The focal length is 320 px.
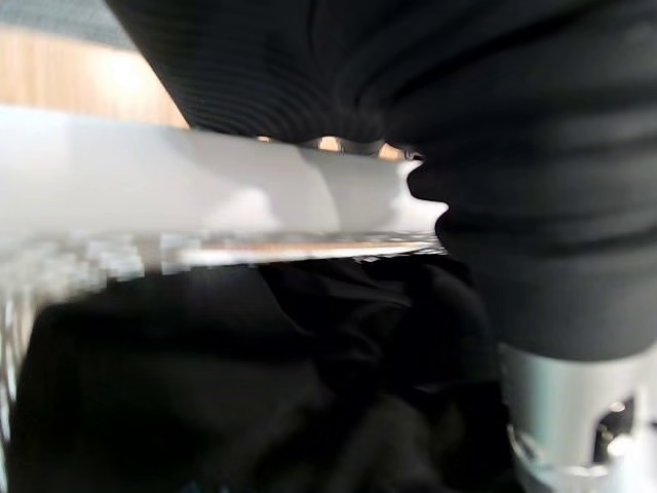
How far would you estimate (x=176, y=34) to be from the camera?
0.063 meters

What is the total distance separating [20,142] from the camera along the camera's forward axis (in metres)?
0.055

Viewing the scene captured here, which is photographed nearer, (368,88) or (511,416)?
(368,88)

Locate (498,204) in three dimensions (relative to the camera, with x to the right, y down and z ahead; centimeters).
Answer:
(2.7, -1.0, 5.4)

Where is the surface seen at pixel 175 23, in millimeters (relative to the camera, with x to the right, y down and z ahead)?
(-30, -46, 61)

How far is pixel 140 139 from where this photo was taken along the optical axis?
63 mm

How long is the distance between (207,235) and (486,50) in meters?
0.059

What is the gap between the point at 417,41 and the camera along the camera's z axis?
0.151ft

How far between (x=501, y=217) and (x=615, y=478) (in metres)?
0.069

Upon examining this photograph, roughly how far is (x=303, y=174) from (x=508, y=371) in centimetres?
6.6

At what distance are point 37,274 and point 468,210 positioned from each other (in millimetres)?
141

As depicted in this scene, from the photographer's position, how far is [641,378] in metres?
0.062

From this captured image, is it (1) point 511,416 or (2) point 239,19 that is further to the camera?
(1) point 511,416

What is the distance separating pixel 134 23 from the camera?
0.205 feet

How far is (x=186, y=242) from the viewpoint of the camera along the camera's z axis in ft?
0.231

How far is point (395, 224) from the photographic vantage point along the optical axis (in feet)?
0.285

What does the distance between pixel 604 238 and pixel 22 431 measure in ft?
0.637

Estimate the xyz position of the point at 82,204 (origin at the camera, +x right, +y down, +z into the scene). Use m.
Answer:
(-0.048, -0.011, 0.061)

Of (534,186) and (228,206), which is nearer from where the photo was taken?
(534,186)

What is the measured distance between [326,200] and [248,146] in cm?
2.1

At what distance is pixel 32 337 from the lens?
0.460 ft
